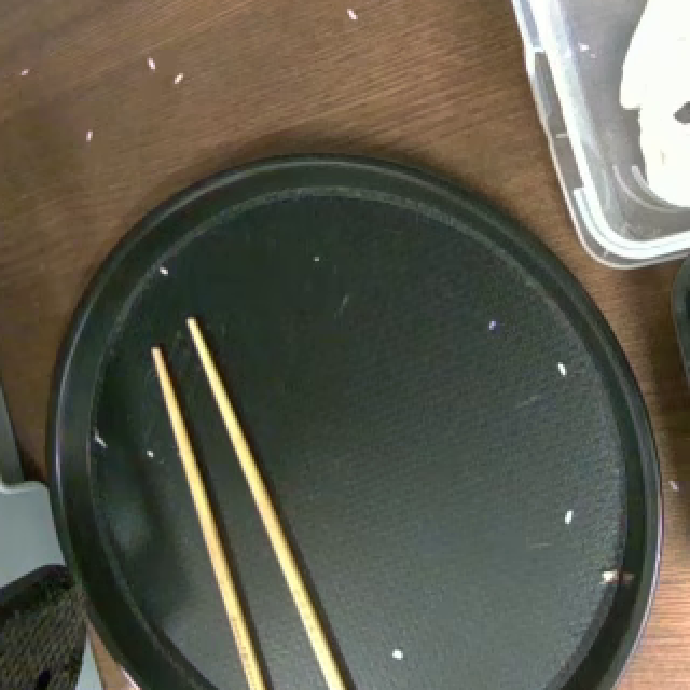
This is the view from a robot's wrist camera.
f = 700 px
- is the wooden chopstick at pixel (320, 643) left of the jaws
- Yes.
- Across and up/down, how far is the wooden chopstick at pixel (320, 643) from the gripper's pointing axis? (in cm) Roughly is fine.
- 5 cm to the left; 25 cm down.
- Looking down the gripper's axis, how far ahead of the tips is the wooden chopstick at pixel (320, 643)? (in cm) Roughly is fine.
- 22 cm.
